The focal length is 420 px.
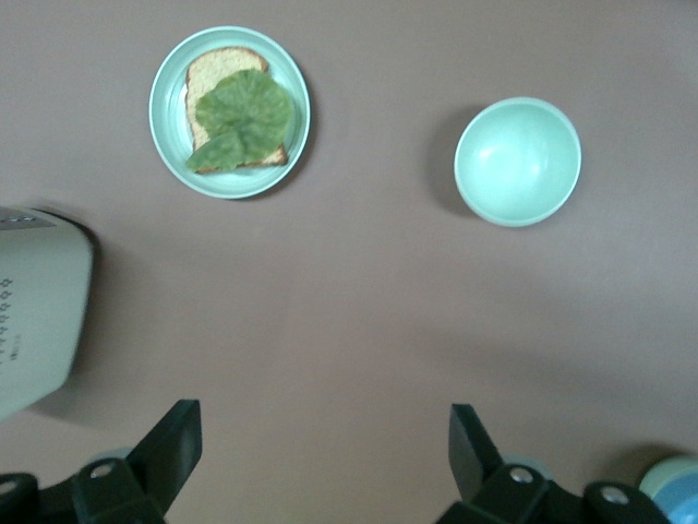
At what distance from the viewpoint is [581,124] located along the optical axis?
498 mm

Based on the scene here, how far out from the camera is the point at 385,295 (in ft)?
1.79

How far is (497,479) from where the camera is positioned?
0.344 ft

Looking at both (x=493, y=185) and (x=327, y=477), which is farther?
(x=327, y=477)

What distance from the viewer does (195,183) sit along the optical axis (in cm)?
52.3

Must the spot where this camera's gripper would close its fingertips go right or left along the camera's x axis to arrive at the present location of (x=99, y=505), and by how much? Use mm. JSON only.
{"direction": "left", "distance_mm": 44}

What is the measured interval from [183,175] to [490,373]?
0.47m

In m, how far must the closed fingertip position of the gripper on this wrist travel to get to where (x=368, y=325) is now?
0.39

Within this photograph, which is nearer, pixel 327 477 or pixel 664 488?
pixel 664 488

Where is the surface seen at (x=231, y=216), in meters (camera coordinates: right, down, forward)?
(-0.156, -0.065, 0.547)

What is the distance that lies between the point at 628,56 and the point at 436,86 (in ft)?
0.72

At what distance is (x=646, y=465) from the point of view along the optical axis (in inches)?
21.74

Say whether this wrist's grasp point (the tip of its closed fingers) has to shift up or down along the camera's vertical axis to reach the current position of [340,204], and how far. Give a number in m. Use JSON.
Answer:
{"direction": "up", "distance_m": 0.140}

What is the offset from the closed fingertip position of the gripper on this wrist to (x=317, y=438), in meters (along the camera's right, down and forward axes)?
(-0.037, 0.175, 0.419)

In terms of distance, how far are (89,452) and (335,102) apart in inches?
23.86

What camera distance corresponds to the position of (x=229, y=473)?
23.71 inches

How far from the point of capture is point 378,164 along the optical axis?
1.714ft

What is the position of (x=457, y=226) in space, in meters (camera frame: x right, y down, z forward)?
(0.131, -0.050, 0.526)

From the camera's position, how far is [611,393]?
0.54 m

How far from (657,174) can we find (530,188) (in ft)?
0.51

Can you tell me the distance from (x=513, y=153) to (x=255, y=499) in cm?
58.3

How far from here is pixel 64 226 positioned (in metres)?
0.53

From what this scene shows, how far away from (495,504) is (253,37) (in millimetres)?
531

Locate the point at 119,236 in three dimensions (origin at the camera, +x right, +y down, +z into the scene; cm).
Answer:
(-31.2, -4.1, 56.3)
